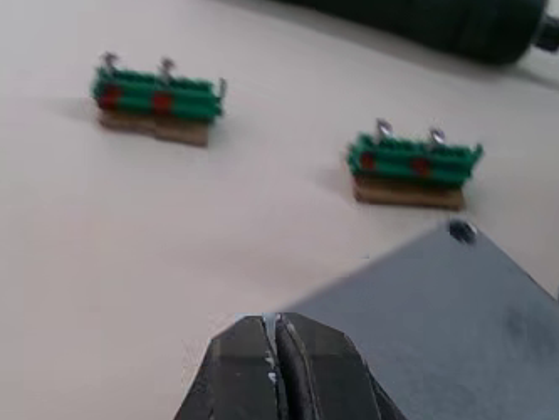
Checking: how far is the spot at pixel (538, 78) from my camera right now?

322 millimeters

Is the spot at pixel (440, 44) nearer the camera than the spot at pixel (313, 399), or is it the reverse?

the spot at pixel (313, 399)

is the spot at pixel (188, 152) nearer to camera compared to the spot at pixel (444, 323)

nope

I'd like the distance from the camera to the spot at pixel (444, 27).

307 millimeters

